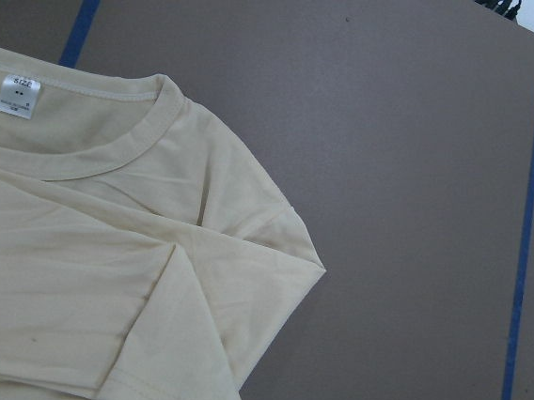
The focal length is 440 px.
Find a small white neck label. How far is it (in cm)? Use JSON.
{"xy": [18, 96], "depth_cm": 28.1}
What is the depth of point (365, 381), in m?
0.33
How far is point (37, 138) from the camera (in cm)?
28.1
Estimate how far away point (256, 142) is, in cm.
32.9
